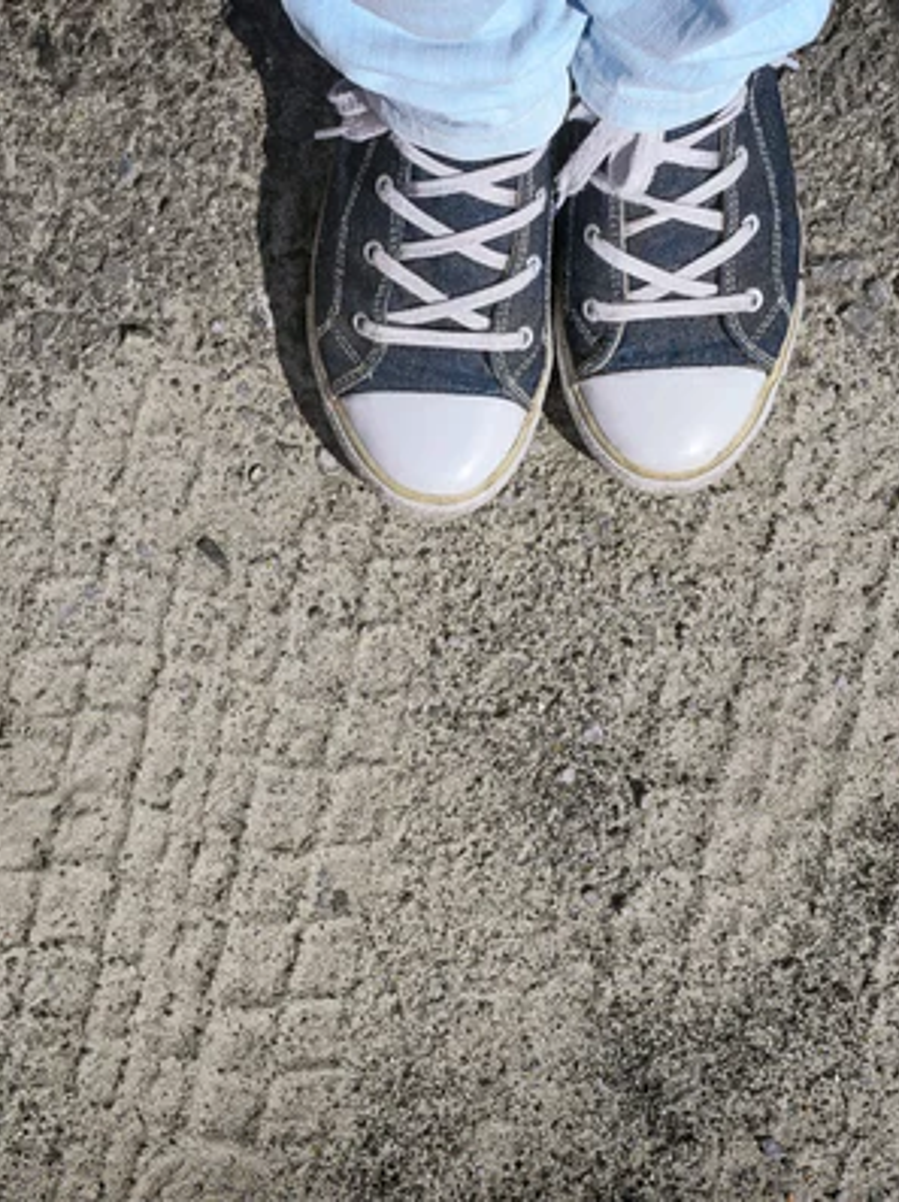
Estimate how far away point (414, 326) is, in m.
1.002
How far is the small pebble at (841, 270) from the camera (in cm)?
104.8
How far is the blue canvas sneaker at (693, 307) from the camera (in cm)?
99.8
